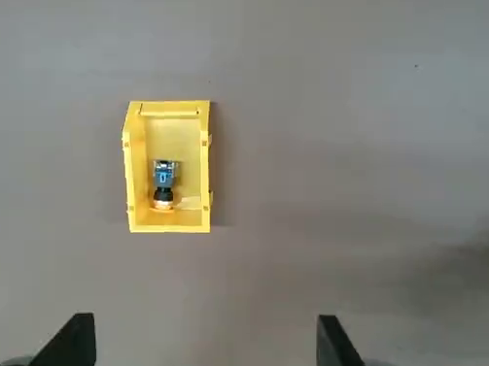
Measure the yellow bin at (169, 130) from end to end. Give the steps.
Physical span ≈ 18.1 cm
Opposite edges: (165, 102), (167, 231)
Apparent span = √((167 - 165)² + (231 - 102)²) = 129 px
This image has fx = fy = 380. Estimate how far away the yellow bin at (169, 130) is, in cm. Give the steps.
Depth = focal length · physical span / apparent span = 380 · 18.1 / 129 = 53.3 cm
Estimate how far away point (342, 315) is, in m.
0.639
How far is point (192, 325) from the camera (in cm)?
65.1
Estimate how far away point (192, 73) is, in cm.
54.6
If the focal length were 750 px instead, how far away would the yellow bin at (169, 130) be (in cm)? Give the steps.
Depth = focal length · physical span / apparent span = 750 · 18.1 / 129 = 105.2 cm
